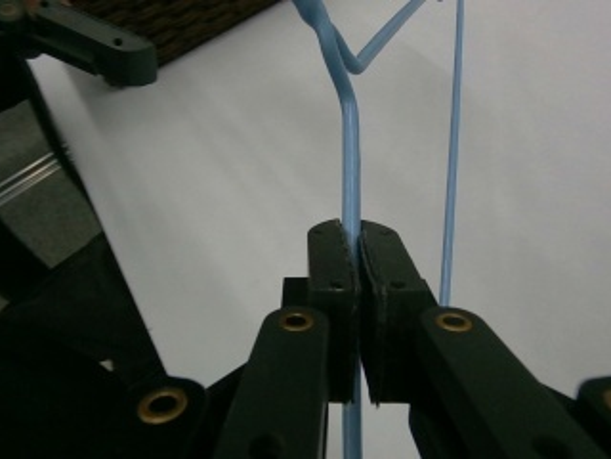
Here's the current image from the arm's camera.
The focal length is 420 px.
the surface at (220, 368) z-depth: 235 millimetres
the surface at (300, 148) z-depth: 302 millimetres
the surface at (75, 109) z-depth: 376 millimetres
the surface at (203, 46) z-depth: 382 millimetres
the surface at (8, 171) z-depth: 1304 millimetres
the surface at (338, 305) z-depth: 78 millimetres
